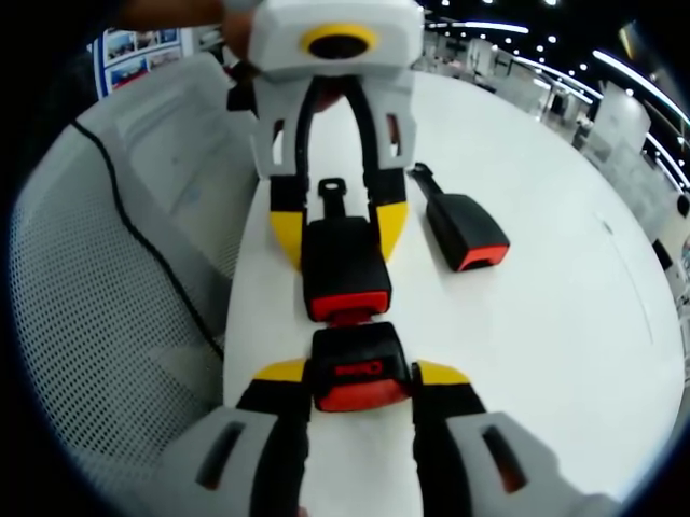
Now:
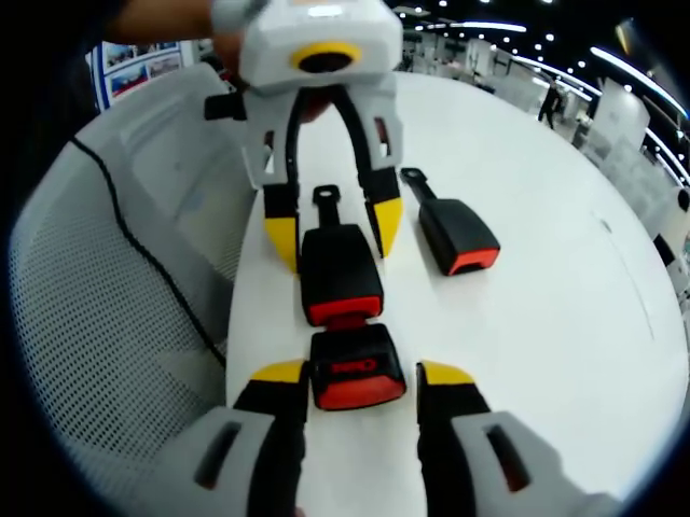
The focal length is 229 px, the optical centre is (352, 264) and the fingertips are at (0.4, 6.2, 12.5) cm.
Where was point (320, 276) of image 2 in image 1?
[324, 270]
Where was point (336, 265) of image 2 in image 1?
[343, 258]
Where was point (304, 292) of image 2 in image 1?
[306, 287]
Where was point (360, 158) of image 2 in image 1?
[367, 155]
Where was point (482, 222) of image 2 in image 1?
[491, 218]
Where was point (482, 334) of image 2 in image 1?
[490, 332]
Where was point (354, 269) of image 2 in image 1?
[360, 263]
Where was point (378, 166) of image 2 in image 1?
[387, 166]
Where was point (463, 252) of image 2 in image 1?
[473, 248]
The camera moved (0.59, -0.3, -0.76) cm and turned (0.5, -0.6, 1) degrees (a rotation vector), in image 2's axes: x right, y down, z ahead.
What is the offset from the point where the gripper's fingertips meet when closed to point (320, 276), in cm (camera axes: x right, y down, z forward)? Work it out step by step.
Same point in image 1: (324, 270)
Lens distortion: small
Corrected for the turn = (324, 270) rotated by (-0.5, 0.6, -1) degrees = (327, 272)
Parallax in x = 327 − 320 = 7 px, too small to triangulate
Depth by eye ≈ 13.8 cm
Right of the camera = (x − centre x) × depth ÷ focal length = (320 − 352) × 13.8 ÷ 229 = -1.9 cm
Down from the camera = (y − centre y) × depth ÷ focal length = (276 − 264) × 13.8 ÷ 229 = 0.7 cm
From the fingertips = (right, down, depth) − fingertips = (-1.9, 0.7, 13.8) − (0.4, 6.2, 12.5) = (-2.3, -5.5, 1.3) cm
Would the fingertips close on that exact spot? no
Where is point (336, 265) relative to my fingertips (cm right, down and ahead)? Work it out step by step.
Same point in image 1: (343, 258)
Lens distortion: small
Corrected for the turn = (343, 258) rotated by (-0.5, 0.6, -1) degrees = (345, 260)
Parallax in x = 345 − 336 = 9 px, too small to triangulate
Depth by eye ≈ 14.4 cm
Right of the camera = (x − centre x) × depth ÷ focal length = (336 − 352) × 14.4 ÷ 229 = -1.0 cm
Down from the camera = (y − centre y) × depth ÷ focal length = (265 − 264) × 14.4 ÷ 229 = 0.1 cm
From the fingertips = (right, down, depth) − fingertips = (-1.0, 0.1, 14.4) − (0.4, 6.2, 12.5) = (-1.4, -6.1, 1.9) cm
Would the fingertips close on that exact spot? no
